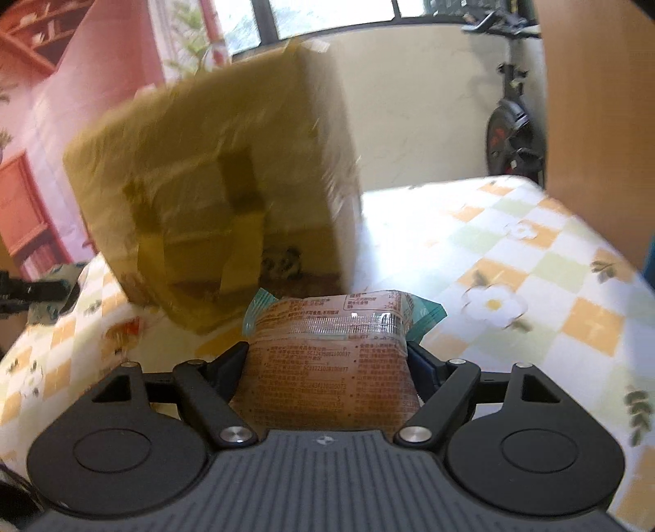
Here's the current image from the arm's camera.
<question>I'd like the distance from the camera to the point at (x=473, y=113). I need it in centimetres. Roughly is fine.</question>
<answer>138 cm</answer>
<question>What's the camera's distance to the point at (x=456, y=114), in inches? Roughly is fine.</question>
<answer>56 in</answer>
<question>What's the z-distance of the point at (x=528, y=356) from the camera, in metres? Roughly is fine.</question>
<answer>0.18 m</answer>
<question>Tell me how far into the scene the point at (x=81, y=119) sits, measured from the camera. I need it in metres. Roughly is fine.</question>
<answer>0.75 m</answer>
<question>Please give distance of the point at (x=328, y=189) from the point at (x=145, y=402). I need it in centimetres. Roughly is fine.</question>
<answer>19 cm</answer>
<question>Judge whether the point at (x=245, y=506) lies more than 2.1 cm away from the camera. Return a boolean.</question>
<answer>true</answer>
